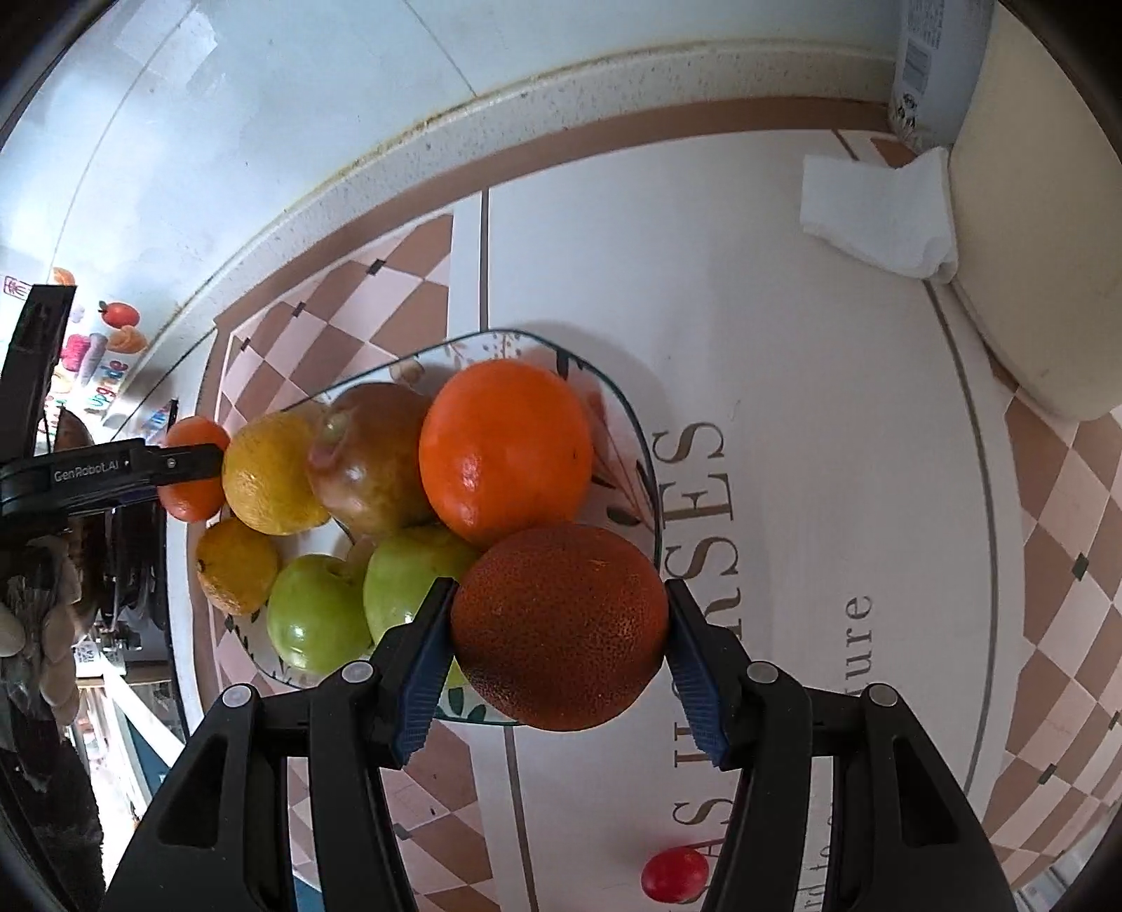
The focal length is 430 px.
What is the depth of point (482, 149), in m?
0.22
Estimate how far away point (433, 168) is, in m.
0.23
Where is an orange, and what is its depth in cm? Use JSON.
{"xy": [504, 435], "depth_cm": 11.9}
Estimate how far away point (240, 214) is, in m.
0.22
